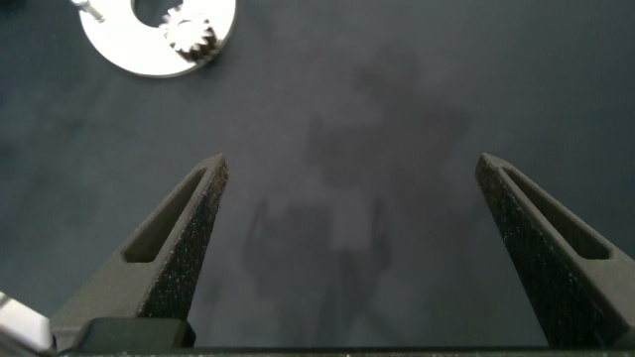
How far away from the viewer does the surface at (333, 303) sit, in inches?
~11.5 inches.
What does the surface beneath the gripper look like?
It is a plain, dark grey surface with some faint shadows on it.
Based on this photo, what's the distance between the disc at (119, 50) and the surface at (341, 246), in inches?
~10.7 inches.
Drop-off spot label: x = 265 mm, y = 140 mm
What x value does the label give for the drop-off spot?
The label gives an x value of 265 mm.
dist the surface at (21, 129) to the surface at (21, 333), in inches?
~7.1 inches.
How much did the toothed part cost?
The photo can't show that.
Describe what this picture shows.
A camera looks down between two dark gripper fingers at a mostly empty, dark surface. At the top left, partly cut off, is a pale round plate with a small toothed gear on it. A pale object also pokes in at the lower left edge.
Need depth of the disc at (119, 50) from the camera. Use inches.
~11.6 inches.
